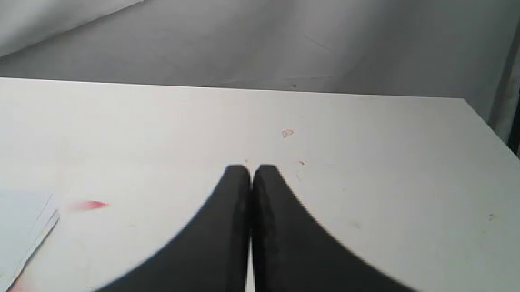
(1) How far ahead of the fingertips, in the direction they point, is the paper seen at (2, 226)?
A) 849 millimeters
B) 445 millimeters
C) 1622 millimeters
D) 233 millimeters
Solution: D
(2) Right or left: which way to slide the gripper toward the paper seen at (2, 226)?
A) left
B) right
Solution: A
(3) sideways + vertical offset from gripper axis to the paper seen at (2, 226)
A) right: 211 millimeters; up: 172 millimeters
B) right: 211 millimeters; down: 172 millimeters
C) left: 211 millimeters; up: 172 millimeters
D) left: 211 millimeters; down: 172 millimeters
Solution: D
